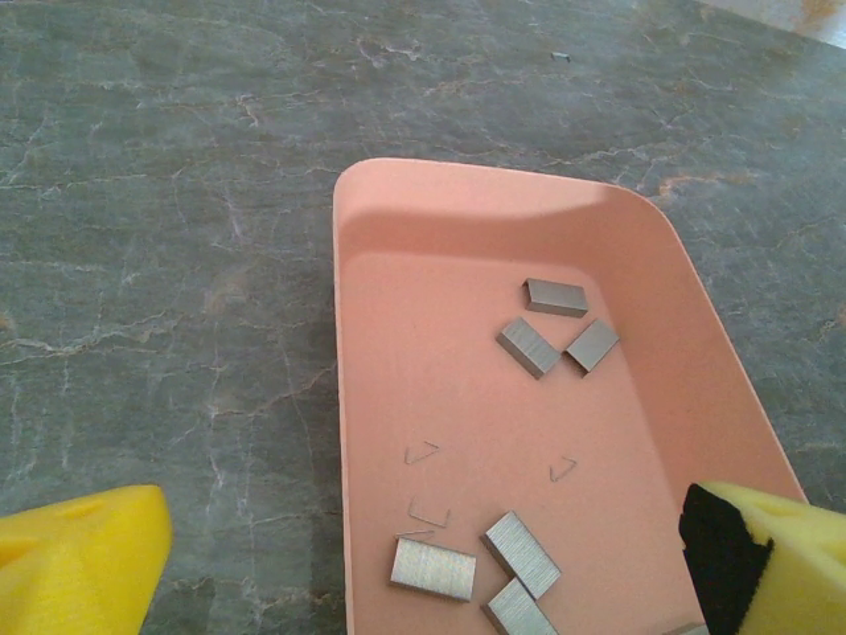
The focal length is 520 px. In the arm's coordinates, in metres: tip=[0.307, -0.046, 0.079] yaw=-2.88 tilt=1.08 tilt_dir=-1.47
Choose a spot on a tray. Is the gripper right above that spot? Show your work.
Tray: pixel (436, 344)
Going straight down, the gripper lands at: (359, 571)
Offset right in the picture: about 0.024 m
Offset up in the picture: about 0.078 m
Picture right, in the arm's axes = (cos(yaw), sin(yaw)) = (cos(-2.88), sin(-2.88)) = (-0.966, -0.259)
Picture up, in the arm's axes = (-sin(yaw), cos(yaw)) = (0.259, -0.966)
Move = offset right * picture right + offset up * picture up = 0.024 * (-0.966, -0.259) + 0.078 * (0.259, -0.966) = (-0.003, -0.082) m
Target = tip + move = (0.307, -0.046) + (-0.003, -0.082) = (0.304, -0.128) m
Length of the move = sqrt((-0.003)^2 + (-0.082)^2) = 0.082 m
Lined up (within 0.02 m)? 0.082 >= 0.02, so no
